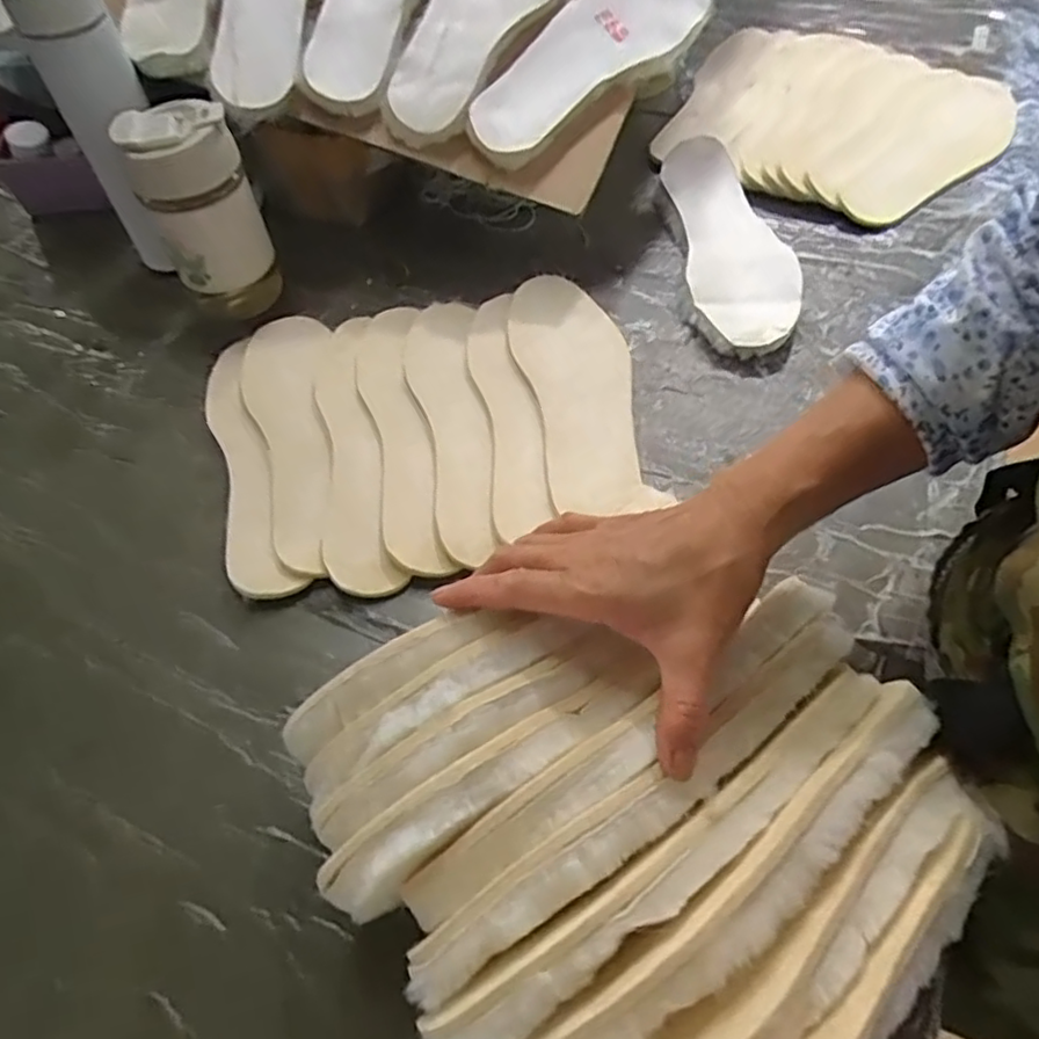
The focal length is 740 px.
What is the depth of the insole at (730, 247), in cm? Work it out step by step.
Edges: (710, 137), (760, 356)
Real size ≈ 19.2 cm
Size in the image = sqrt((760 - 710)^2 + (356 - 137)^2) = 225 px
Distance = focal length * real size / size in the image = 740 * 19.2 / 225 = 63.1 cm
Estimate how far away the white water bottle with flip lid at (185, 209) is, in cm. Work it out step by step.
Edges: (158, 105), (243, 319)
Real size ≈ 18.4 cm
Size in the image = sqrt((243 - 158)^2 + (319 - 105)^2) = 230 px
Distance = focal length * real size / size in the image = 740 * 18.4 / 230 = 59.2 cm
